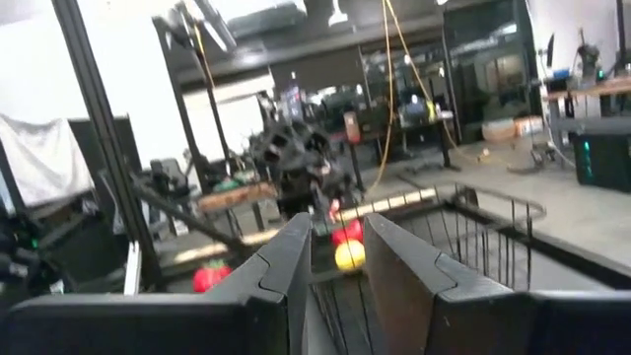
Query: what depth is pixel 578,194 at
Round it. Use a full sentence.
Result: Looking through the camera, pixel 578,194 is about 9 ft away.
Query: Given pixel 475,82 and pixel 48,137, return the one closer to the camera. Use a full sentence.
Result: Of pixel 475,82 and pixel 48,137, the camera is closer to pixel 48,137.
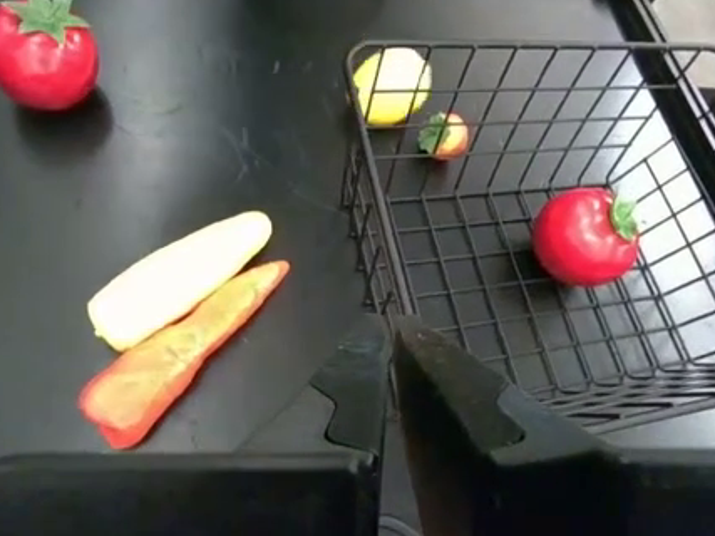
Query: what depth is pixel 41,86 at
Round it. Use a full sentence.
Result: Looking through the camera, pixel 41,86 is about 1 ft away.
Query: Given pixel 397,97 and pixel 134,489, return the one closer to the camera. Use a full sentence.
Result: Of pixel 397,97 and pixel 134,489, the camera is closer to pixel 134,489.
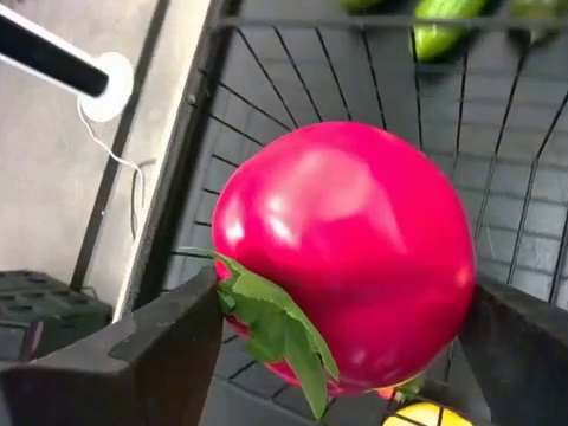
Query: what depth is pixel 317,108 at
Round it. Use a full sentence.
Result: Looking through the camera, pixel 317,108 is about 1 ft away.
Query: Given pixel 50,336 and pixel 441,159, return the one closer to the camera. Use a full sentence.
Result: Of pixel 50,336 and pixel 441,159, the camera is closer to pixel 441,159.
